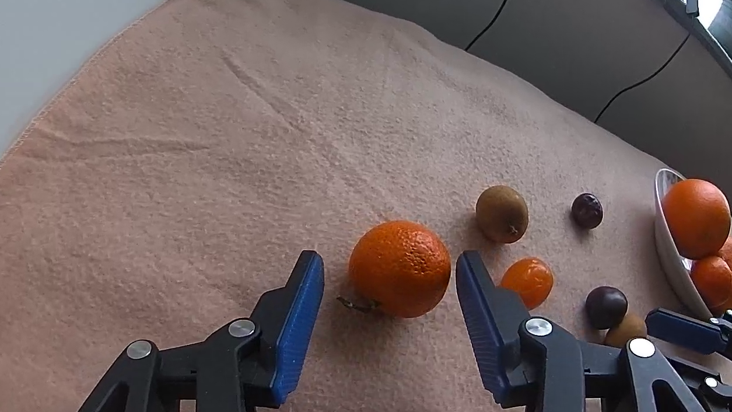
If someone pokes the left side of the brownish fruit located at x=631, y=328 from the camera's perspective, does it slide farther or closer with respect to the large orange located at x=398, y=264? Farther
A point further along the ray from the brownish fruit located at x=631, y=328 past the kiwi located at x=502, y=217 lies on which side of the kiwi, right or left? Left
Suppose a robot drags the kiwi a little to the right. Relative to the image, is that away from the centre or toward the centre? Away from the centre
